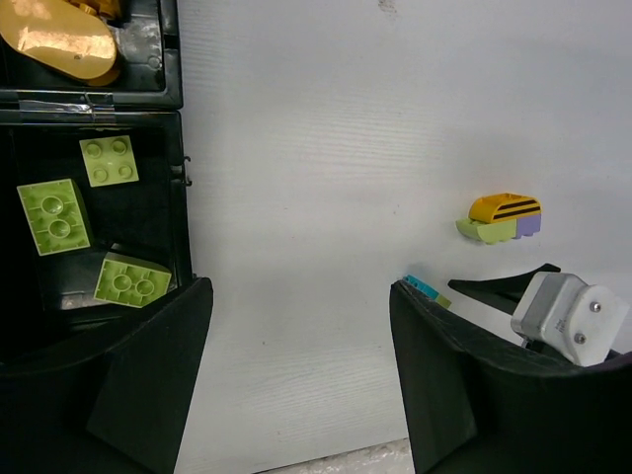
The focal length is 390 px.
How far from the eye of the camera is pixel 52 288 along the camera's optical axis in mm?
281

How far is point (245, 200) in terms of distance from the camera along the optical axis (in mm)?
316

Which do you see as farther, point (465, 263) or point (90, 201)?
point (465, 263)

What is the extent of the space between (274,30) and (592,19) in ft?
1.079

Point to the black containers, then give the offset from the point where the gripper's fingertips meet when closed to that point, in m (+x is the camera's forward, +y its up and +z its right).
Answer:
(174, 59), offset (0.058, 0.116, -0.069)

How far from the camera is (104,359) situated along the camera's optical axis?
7.4 centimetres

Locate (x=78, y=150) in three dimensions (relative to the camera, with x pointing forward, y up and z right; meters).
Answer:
(0.268, 0.065, -0.164)

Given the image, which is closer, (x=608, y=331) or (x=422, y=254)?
(x=608, y=331)

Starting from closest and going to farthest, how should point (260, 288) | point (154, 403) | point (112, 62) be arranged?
1. point (154, 403)
2. point (112, 62)
3. point (260, 288)

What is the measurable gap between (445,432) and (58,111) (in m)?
0.224

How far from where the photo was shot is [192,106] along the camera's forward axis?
0.287 meters

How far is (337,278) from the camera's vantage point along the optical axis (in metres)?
0.360

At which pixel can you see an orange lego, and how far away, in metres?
(59, 44), 0.225 metres

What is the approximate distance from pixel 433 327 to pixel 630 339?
1.965ft

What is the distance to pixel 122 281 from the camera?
278 mm

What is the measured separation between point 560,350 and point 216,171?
256 mm

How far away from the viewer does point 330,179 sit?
0.335m

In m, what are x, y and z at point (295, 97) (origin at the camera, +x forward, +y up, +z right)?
(0.309, 0.117, -0.013)

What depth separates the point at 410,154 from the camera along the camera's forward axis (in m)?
0.354
